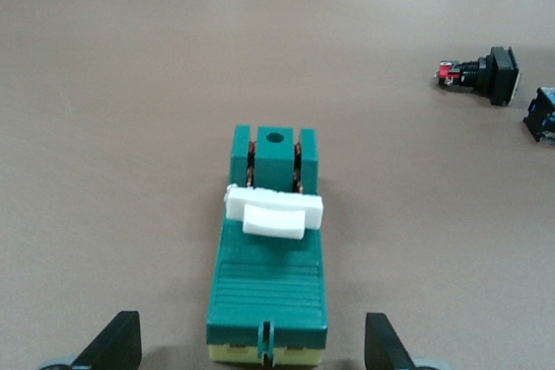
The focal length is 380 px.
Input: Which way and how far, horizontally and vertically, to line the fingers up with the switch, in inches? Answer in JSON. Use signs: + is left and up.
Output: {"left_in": -0.3, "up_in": 1.3}
